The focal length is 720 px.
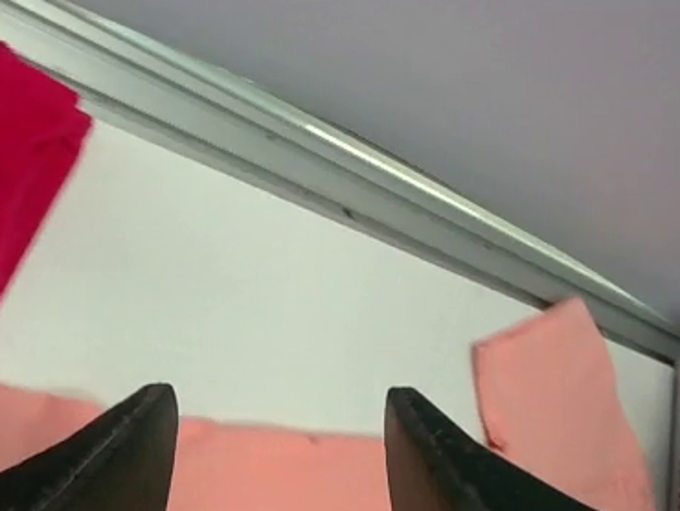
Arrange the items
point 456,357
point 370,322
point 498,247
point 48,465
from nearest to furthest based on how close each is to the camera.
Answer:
point 48,465 → point 370,322 → point 456,357 → point 498,247

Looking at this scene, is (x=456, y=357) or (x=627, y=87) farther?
(x=456, y=357)

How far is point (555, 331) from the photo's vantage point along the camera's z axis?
0.632 m

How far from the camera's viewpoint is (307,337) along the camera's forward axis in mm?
471

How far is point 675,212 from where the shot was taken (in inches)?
22.01

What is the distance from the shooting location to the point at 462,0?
14.68 inches

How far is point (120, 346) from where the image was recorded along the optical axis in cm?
39.2

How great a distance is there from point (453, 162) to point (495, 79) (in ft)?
0.358

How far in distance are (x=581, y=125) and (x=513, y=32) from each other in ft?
0.334

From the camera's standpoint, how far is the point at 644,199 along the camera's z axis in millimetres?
547

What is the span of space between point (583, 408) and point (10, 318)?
0.485 metres

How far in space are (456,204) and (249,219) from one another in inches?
7.43

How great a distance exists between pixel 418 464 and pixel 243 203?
1.206 ft

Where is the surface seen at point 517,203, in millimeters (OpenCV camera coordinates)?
(140, -40, 583)

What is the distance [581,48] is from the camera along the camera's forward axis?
1.294 ft

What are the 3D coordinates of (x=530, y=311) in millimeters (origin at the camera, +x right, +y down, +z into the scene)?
(162, 49, 619)

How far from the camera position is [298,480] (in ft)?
1.455

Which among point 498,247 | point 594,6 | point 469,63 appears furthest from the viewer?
point 498,247

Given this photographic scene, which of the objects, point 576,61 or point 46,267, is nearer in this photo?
point 46,267

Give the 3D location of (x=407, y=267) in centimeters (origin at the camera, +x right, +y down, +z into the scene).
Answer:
(4.9, 1.0, 53.8)

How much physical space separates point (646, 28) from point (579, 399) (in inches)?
14.24

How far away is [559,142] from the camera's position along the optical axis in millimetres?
487

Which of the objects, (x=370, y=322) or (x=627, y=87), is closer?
(x=627, y=87)
